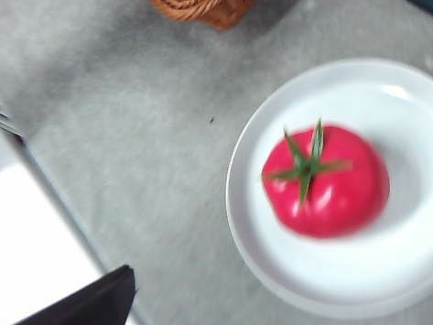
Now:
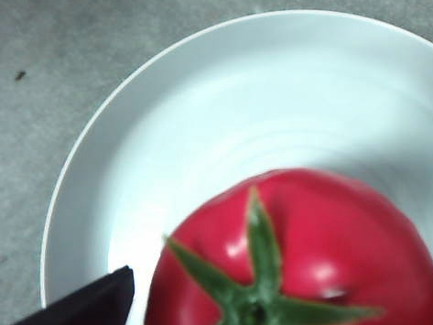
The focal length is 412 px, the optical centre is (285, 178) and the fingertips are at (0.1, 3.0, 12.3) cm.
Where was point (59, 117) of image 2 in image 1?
[230, 135]
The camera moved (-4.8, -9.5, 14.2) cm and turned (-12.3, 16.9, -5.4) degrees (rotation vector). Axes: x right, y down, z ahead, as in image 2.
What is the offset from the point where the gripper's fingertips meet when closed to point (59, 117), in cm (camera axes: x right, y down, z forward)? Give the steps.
In image 1: (230, 135)
Lens distortion: small
Corrected for the turn = (230, 135) rotated by (12.3, -16.9, 5.4) degrees = (100, 21)
Shift in y = 21 - 117 = -96 px
Pixels from centre = 21 - 178 = -157 px
Depth = (focal length × move down - pixels from centre × move ahead) / shift = (412 × (-9.5) - (-157) × 14.2) / (-96) = (-3914 - (-2229.4)) / (-96) = -1684.6 / (-96) = 17.5 cm
Right of the camera = (x - centre x) × depth / focal length = (59 - 285) × 17.5 / 412 = -9.6 cm
Down from the camera = (y - centre y) × depth / focal length = (117 - 178) × 17.5 / 412 = -2.6 cm
Offset = (right, down, depth) - fingertips = (-9.6, -2.6, 17.5) - (0.1, 3.0, 12.3) = (-9.7, -5.6, 5.2) cm
Would closing now pinch that exact spot? no
